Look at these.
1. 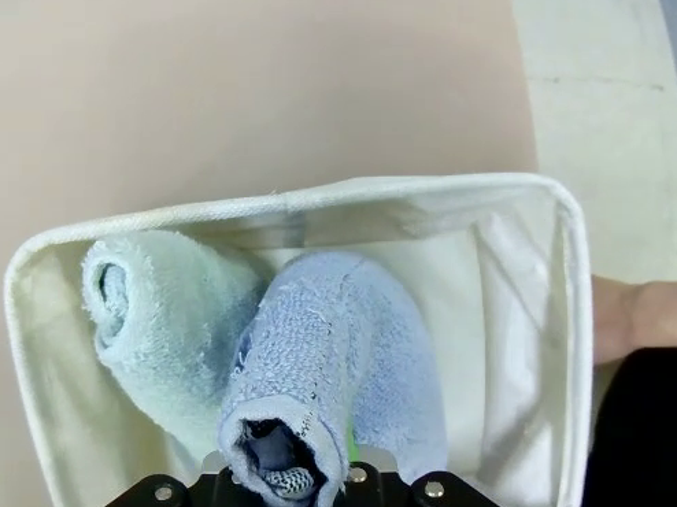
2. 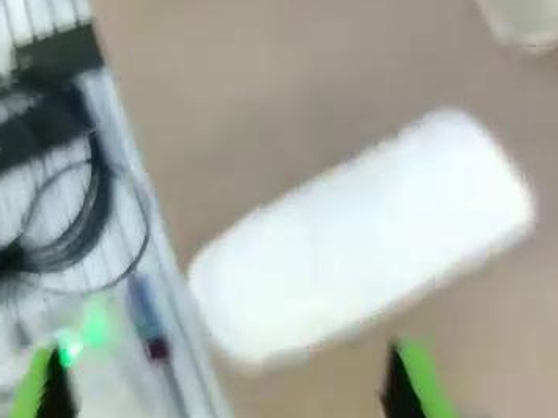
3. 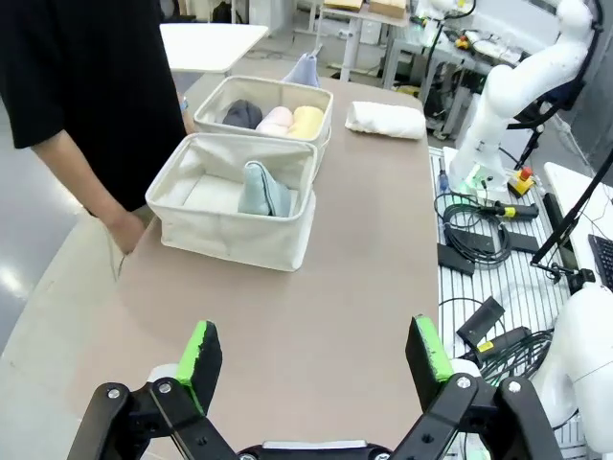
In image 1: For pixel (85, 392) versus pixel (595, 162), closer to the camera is pixel (85, 392).
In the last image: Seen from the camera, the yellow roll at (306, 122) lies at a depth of 78.3 centimetres.
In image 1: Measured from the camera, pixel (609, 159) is 127.3 centimetres away.
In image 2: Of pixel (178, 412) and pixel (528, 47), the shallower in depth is pixel (528, 47).
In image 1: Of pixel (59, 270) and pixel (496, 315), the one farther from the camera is pixel (496, 315).
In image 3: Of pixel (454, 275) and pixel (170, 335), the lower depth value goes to pixel (170, 335).
